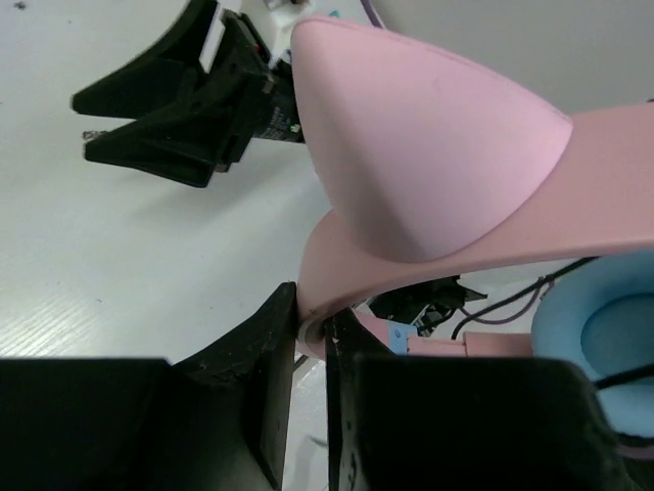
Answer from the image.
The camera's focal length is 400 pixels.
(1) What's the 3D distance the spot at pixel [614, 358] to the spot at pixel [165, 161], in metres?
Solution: It's about 0.281m.
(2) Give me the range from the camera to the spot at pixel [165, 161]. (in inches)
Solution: Roughly 11.0in.
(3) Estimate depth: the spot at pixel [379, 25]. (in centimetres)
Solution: The camera is 74.3cm from the spot at pixel [379, 25].
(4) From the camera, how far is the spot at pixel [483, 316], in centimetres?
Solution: 73.9cm, roughly.
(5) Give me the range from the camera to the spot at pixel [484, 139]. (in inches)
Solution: It's 3.3in away.
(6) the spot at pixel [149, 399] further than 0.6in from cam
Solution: Yes.
